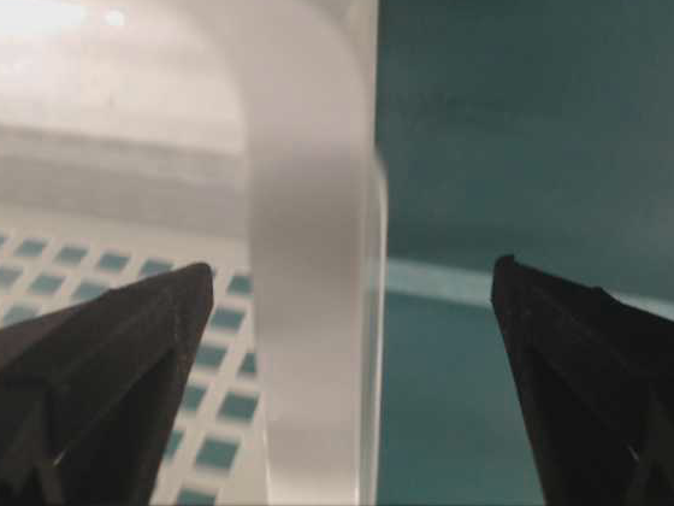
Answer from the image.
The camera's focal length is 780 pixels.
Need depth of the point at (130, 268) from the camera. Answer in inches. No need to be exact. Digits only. 10
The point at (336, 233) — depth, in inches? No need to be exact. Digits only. 4
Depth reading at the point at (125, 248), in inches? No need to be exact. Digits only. 10
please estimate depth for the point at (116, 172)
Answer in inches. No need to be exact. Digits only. 10
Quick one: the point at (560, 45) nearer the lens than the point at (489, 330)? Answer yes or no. Yes
